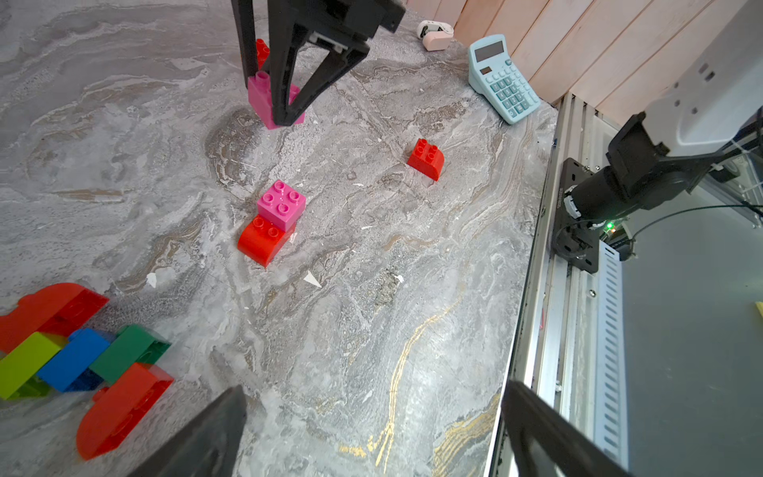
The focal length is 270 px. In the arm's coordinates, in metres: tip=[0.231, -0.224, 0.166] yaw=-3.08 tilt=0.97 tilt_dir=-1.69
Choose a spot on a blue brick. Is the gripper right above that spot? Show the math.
Blue brick: at (64, 373)
Spot straight below the gripper: (328, 392)
Gap right in the image ≈ -0.168 m
Gap up in the image ≈ 0.010 m
Image right, in the arm's axes = (cos(yaw), sin(yaw)) = (cos(-3.08), sin(-3.08)) = (-0.998, -0.062)
Image up, in the arm's axes = (-sin(yaw), cos(yaw)) = (0.062, -0.998)
Move = gap right · image right + gap up · image up = -0.168 · (-0.998, -0.062) + 0.010 · (0.062, -0.998) = (0.168, 0.000) m
New position = tip + move = (0.231, -0.224) + (0.168, 0.000) = (0.399, -0.224) m
Length of the move = √(0.168² + 0.000²) = 0.168 m
Lined up (within 0.02 m)? 0.168 ≥ 0.02, so no
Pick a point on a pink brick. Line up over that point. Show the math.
Pink brick: at (282, 204)
Spot straight below the gripper: (328, 392)
Gap right in the image ≈ -0.057 m
Gap up in the image ≈ 0.139 m
Image right, in the arm's axes = (cos(yaw), sin(yaw)) = (cos(-3.08), sin(-3.08)) = (-0.998, -0.062)
Image up, in the arm's axes = (-sin(yaw), cos(yaw)) = (0.062, -0.998)
Move = gap right · image right + gap up · image up = -0.057 · (-0.998, -0.062) + 0.139 · (0.062, -0.998) = (0.066, -0.135) m
New position = tip + move = (0.231, -0.224) + (0.066, -0.135) = (0.297, -0.359) m
Length of the move = √(0.066² + (-0.135)²) = 0.150 m
Lined up to begin with (within 0.02 m)? 0.150 ≥ 0.02, so no
